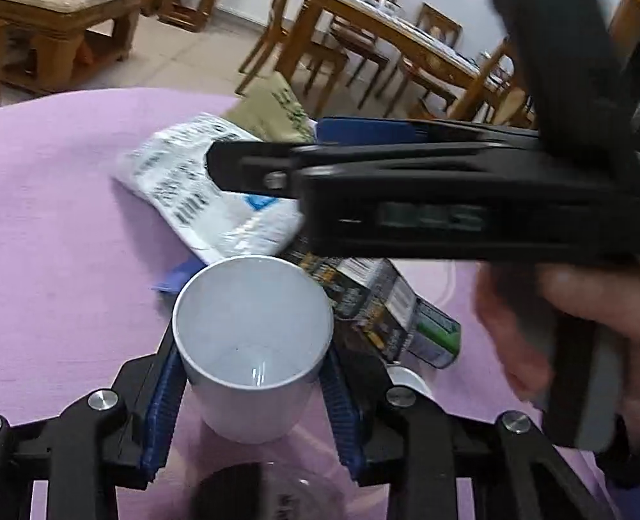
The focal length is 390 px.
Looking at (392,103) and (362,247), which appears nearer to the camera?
(362,247)

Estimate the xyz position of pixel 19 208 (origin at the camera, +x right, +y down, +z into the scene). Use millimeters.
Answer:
(-143, -23, 150)

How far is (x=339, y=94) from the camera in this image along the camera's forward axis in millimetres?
3038

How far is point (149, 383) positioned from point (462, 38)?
158.45 inches

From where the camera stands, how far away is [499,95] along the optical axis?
5.430ft

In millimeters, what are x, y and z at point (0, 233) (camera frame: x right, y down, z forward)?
(-142, -10, 136)

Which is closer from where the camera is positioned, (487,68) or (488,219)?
(488,219)

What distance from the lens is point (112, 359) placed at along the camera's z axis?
0.14 m

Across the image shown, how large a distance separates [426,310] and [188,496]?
14.7 centimetres

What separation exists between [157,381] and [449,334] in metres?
0.16

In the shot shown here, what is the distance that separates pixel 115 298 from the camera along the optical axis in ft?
0.50

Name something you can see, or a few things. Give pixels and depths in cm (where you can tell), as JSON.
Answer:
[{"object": "white paper cup", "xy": [252, 345], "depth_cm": 11.7}, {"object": "dark label", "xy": [262, 515]}]

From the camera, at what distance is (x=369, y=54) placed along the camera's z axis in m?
2.66

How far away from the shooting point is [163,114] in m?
0.26

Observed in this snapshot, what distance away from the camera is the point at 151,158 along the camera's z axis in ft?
0.56

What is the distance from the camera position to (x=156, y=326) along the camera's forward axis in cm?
15.4

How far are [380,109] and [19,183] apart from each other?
3355mm

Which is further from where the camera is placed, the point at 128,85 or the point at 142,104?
the point at 128,85
